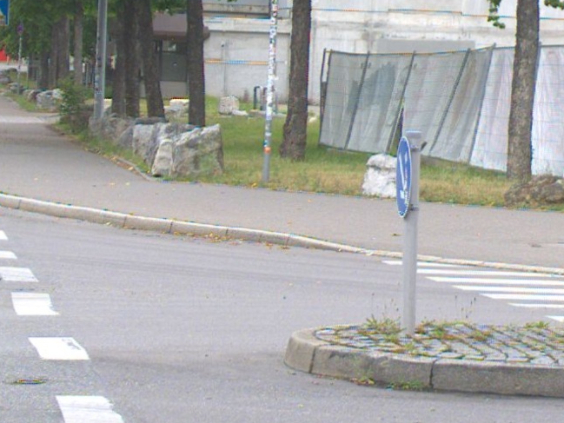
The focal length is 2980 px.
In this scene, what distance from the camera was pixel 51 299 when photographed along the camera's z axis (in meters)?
19.3

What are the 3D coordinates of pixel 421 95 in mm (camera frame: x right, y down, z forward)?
(2402, -1996, 51471)

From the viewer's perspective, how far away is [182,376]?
14.8 metres

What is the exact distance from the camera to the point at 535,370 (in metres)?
14.3

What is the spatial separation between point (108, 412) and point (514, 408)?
2.01 meters

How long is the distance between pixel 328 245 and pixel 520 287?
4439 mm

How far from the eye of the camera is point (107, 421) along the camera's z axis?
42.2 feet

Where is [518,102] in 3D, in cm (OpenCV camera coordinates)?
(345, -157, 4344)

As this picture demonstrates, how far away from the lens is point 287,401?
544 inches

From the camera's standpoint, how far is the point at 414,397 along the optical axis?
1421 centimetres

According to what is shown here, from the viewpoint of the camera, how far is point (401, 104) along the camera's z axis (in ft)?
173

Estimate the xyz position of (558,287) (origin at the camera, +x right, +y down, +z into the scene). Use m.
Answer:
(2.13, 0.59, 22.99)

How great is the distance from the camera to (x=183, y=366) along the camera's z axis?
1528cm

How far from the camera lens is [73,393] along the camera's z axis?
14.1 meters
